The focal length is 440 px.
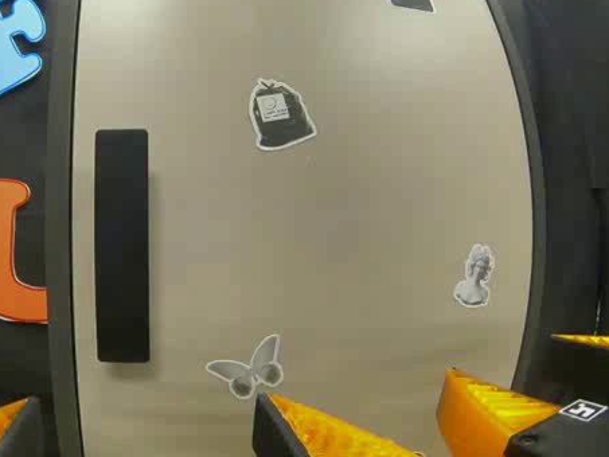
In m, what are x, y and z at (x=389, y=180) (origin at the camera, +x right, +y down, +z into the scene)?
(0.056, -0.034, 0.276)

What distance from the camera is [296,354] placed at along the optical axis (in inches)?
10.04

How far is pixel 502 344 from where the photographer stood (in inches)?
12.17

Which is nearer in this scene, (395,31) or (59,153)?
(59,153)

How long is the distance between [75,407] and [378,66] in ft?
1.052

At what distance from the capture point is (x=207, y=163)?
23.9 centimetres

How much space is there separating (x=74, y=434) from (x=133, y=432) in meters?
0.040

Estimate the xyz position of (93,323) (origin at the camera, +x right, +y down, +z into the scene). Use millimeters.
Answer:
(-116, 63, 217)

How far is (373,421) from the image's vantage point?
27.3 centimetres

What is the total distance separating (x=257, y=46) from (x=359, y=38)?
76 millimetres

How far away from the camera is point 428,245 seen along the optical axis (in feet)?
0.936

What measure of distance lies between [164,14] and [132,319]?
215mm

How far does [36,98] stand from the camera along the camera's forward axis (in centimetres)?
65.8

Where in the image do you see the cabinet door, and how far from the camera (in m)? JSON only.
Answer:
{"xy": [300, 237], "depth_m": 0.256}

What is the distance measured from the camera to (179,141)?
0.234 metres

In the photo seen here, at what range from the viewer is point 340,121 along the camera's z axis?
0.266 m

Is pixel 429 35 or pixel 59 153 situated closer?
pixel 59 153
